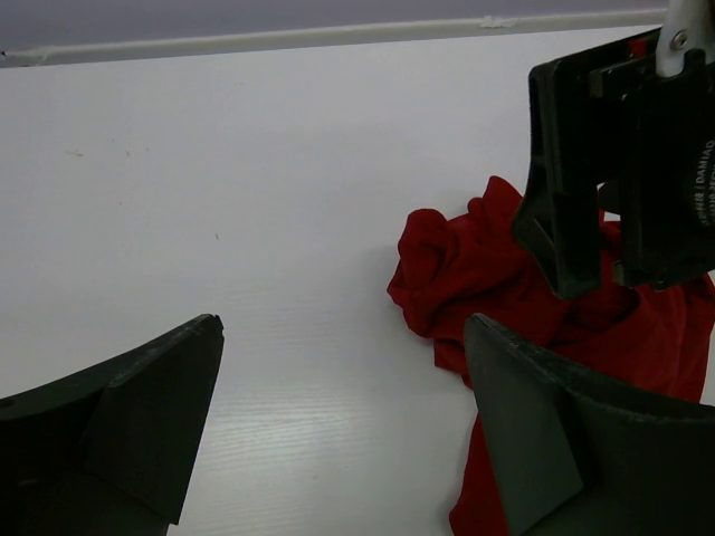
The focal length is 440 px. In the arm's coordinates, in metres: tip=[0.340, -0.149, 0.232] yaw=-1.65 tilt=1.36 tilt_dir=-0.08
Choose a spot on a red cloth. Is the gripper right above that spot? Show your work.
Red cloth: pixel (463, 267)
Where the gripper would land: (354, 419)
Offset right in the image ≈ 0.079 m
Offset up in the image ≈ 0.093 m
Image right, in the arm's axes = (cos(yaw), sin(yaw)) = (cos(-1.65), sin(-1.65)) = (-0.079, -0.997)
Image up, in the arm's axes = (-sin(yaw), cos(yaw)) = (0.997, -0.079)
Move = offset right * image right + offset up * image up = 0.079 * (-0.079, -0.997) + 0.093 * (0.997, -0.079) = (0.086, -0.086) m
Target = tip + move = (0.340, -0.149) + (0.086, -0.086) = (0.426, -0.235) m
Distance to move = sqrt(0.086^2 + (-0.086)^2) = 0.122 m
Lined up (within 0.02 m)? 0.122 >= 0.02, so no
